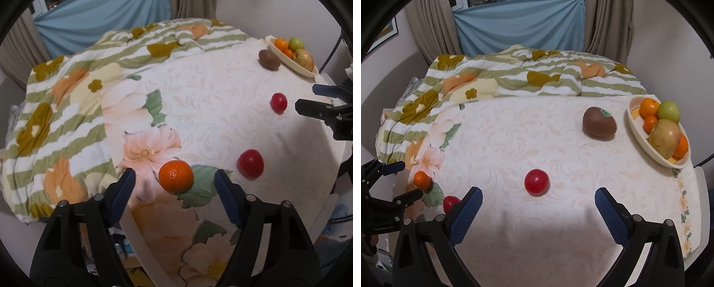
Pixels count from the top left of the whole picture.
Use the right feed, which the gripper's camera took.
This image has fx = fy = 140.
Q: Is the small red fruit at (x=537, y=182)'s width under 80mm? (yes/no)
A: Yes
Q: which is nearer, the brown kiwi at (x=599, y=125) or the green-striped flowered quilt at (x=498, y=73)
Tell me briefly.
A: the brown kiwi
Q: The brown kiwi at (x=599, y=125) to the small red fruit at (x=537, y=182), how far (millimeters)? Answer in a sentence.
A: I get 131mm.
